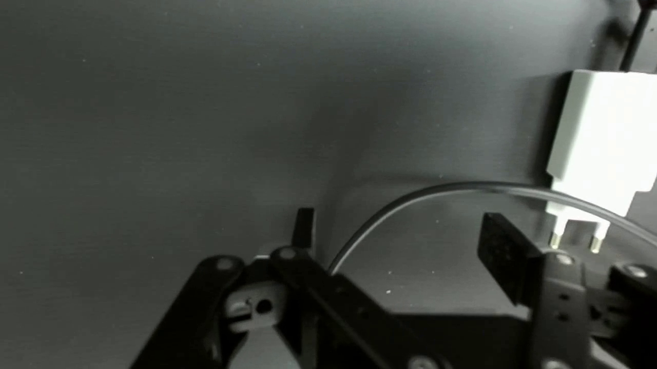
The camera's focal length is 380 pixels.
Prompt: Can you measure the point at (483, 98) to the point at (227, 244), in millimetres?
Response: around 163 millimetres

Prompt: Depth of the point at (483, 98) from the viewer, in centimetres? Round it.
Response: around 18 centimetres

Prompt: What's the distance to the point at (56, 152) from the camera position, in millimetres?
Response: around 219 millimetres

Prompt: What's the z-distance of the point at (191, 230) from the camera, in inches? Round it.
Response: around 9 inches

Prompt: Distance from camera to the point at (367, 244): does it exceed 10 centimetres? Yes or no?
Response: yes

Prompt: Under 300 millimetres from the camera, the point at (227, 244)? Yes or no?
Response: yes

